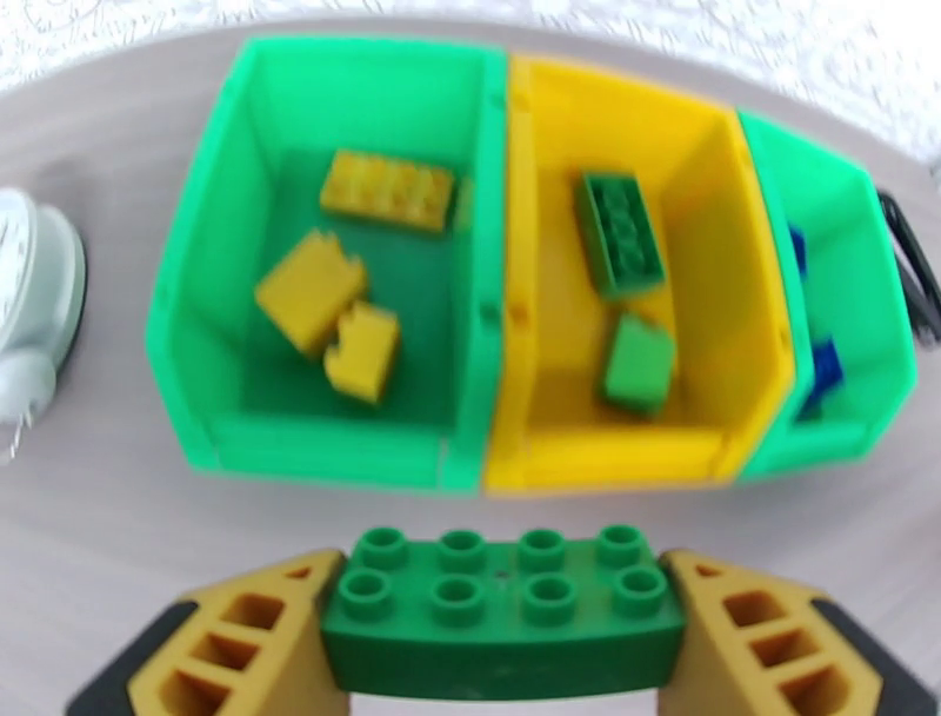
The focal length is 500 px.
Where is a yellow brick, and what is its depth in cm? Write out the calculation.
Location: (358, 364)
Edges: (346, 394), (378, 309)
Size in the image = √((378 − 346)² + (394 − 309)²) = 91 px
Physical size ≈ 3.6 cm
Depth = focal length × physical size ÷ size in the image = 500 × 3.6 ÷ 91 = 19.8 cm
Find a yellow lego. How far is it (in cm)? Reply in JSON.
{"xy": [367, 185], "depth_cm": 22.5}
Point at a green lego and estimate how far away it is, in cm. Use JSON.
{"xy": [459, 617], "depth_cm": 6.2}
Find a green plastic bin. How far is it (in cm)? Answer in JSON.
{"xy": [227, 234], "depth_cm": 17.4}
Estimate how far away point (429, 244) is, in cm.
23.8
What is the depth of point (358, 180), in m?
0.227
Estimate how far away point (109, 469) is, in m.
0.179
